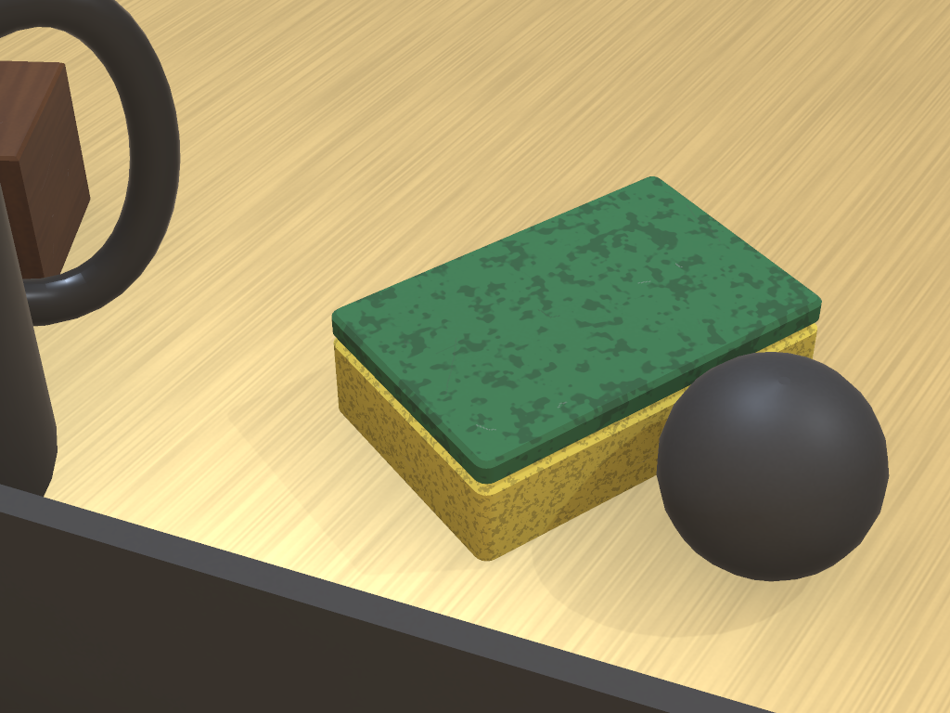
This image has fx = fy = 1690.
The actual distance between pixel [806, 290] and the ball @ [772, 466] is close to six centimetres.
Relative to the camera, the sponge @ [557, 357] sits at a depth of thirty-three centimetres.
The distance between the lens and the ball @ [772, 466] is thirty centimetres.
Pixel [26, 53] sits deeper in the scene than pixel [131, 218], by thirteen centimetres.
